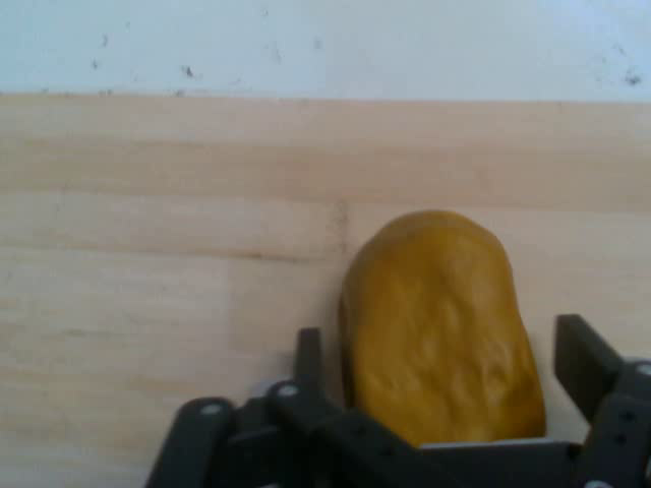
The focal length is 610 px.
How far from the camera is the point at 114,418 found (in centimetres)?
21.0

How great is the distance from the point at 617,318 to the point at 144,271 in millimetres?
166

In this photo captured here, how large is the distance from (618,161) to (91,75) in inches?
8.63

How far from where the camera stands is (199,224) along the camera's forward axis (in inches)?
9.13

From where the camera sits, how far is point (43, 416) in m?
0.212

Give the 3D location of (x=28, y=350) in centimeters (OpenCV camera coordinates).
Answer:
(-10.5, 3.8, 22.0)

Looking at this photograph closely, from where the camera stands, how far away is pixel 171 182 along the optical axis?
240 mm

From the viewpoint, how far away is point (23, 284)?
229 mm

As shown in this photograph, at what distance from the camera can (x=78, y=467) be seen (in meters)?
0.205

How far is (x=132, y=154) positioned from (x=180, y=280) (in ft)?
0.192

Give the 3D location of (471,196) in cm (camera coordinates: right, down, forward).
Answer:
(5.4, -1.7, 22.7)

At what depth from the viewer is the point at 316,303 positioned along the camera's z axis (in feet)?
0.711

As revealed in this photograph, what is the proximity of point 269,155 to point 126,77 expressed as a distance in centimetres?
8.0

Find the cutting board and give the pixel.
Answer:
(154,255)

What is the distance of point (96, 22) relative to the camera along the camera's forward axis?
281 millimetres
